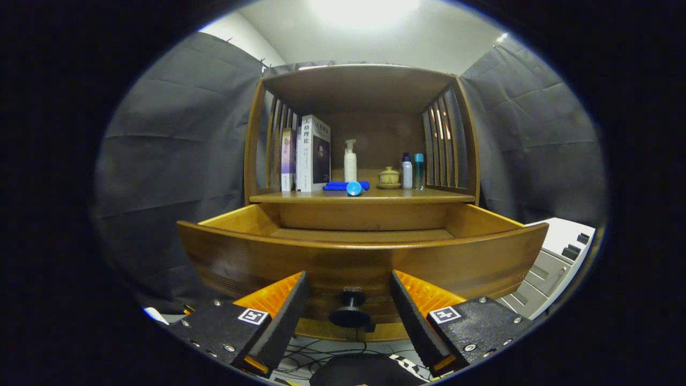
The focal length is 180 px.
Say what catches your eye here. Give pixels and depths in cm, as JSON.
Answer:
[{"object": "wooden cabinet", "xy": [362, 139], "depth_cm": 67.3}, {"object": "drawer", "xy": [362, 258], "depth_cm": 14.7}, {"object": "countertop", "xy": [362, 196], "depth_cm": 36.6}, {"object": "small lidded cup", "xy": [389, 177], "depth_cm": 56.1}, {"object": "white pump bottle", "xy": [350, 161], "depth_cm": 58.5}]

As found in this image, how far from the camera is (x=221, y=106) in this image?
2.418 feet

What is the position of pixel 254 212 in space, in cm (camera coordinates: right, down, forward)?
(-21.8, 3.2, 36.8)

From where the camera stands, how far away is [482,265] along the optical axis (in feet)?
0.46

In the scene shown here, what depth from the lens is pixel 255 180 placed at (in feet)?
1.30

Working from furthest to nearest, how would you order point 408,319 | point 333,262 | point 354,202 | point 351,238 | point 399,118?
point 399,118 → point 351,238 → point 354,202 → point 333,262 → point 408,319

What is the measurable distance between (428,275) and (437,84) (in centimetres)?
56.2

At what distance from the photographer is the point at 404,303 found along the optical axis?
9.9cm

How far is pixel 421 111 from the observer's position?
0.59 m

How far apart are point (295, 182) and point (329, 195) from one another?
239 mm

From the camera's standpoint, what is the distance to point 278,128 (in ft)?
1.63

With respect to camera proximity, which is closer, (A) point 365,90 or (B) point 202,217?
(A) point 365,90

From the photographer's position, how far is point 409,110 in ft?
1.98

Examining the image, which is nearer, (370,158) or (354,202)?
(354,202)

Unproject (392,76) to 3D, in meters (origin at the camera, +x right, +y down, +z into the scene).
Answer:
(0.123, -0.399, 0.361)

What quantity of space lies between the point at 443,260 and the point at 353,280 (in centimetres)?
9.0

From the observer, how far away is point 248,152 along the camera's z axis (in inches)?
14.12

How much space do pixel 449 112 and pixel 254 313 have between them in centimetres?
60.3
